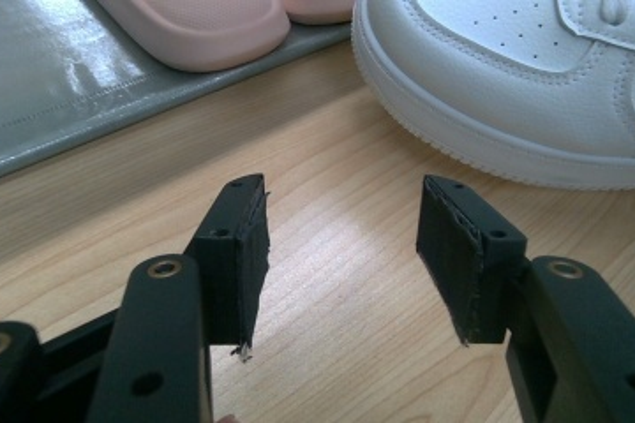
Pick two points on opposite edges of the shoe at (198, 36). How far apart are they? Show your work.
Actual size ≈ 8.9 cm
Opposite edges: (131, 36), (286, 36)
Size in pixels = 286 − 131 = 155 px
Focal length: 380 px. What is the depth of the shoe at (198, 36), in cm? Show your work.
Distance from the camera = focal length × actual size / size in pixels = 380 × 8.9 / 155 = 21.8 cm
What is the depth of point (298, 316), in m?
0.166
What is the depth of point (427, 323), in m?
0.171
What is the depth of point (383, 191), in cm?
20.6
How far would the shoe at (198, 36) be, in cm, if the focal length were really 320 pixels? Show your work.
Distance from the camera = focal length × actual size / size in pixels = 320 × 8.9 / 155 = 18.4 cm
